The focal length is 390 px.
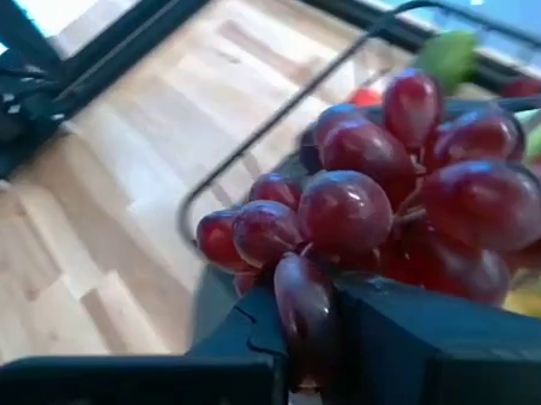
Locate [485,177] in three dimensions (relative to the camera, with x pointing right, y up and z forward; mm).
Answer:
(49, 6, 89)

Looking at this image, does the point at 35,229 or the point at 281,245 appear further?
the point at 35,229

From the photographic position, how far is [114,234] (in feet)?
1.283

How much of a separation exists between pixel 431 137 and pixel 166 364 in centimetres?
9.6

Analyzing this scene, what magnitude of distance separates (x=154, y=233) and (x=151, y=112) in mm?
158

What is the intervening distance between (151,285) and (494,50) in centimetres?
38.8

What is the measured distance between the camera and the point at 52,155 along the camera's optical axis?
0.464m

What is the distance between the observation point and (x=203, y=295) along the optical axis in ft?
1.110

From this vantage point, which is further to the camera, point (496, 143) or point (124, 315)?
point (124, 315)

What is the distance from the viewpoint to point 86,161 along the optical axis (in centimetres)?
44.6

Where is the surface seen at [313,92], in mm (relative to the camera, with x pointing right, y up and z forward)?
(45, 114, 408)

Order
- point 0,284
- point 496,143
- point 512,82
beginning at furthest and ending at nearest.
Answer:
1. point 0,284
2. point 512,82
3. point 496,143

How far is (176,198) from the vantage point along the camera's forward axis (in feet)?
1.287

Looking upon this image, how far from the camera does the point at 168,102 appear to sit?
1.494 ft

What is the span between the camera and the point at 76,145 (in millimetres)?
461

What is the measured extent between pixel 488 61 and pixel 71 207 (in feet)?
1.452

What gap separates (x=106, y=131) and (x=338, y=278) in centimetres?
44.2

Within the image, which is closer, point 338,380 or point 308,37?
point 338,380

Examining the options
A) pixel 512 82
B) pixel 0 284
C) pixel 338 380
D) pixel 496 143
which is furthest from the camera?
pixel 0 284

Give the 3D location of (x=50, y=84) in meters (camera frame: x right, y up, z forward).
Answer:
(-0.278, 0.149, 0.482)

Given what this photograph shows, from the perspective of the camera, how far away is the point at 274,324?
65 mm

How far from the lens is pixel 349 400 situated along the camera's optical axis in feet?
0.215

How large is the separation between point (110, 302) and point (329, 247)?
0.320 m
